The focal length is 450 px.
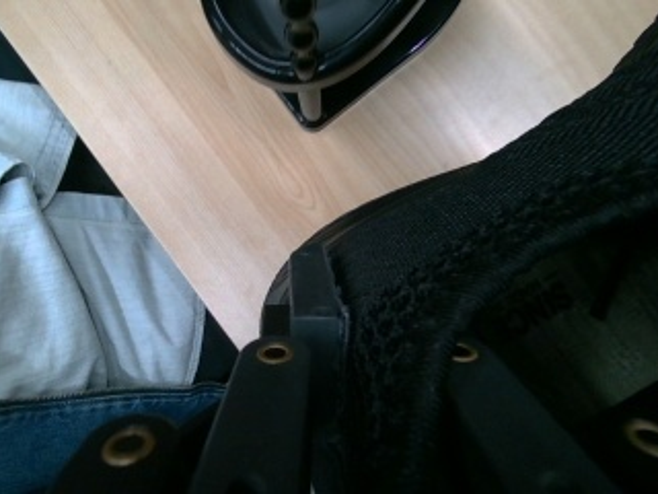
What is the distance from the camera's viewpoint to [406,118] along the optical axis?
0.36 meters

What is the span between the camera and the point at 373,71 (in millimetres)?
348

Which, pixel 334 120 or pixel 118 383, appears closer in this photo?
pixel 334 120

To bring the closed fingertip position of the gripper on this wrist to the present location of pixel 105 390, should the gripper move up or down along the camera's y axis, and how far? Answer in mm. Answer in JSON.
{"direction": "down", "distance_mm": 121}

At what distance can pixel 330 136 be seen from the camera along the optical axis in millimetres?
359

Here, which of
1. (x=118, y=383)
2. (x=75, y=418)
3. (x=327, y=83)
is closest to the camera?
(x=327, y=83)

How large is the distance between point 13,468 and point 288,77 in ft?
1.18

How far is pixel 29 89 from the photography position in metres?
0.41

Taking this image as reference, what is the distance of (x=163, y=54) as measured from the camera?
0.36 meters

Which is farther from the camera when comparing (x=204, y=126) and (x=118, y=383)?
(x=118, y=383)

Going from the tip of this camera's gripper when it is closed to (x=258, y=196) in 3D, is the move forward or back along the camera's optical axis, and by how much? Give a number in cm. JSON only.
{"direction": "forward", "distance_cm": 24.8}

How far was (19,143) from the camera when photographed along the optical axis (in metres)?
0.39

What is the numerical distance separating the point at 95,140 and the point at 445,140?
0.939 feet

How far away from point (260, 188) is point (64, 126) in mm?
206

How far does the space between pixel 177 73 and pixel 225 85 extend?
0.04 metres

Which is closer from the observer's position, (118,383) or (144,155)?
(144,155)

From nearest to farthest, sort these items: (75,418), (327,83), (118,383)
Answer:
(327,83), (75,418), (118,383)

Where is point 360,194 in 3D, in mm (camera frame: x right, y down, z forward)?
(25, -42, 360)

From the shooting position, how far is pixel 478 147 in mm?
359

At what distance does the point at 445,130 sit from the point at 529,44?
0.304ft

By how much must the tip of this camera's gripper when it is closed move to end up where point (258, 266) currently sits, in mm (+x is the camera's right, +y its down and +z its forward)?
(-60, 9, 249)

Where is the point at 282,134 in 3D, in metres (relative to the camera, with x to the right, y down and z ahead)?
(-0.038, -0.091, 0.360)

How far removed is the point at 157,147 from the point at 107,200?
88 millimetres

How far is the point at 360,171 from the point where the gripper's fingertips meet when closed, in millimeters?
257

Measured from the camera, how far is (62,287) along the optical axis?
361mm

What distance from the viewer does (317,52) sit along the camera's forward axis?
9.73 inches

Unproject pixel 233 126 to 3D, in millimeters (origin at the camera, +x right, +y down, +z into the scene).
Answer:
(-78, -98, 360)
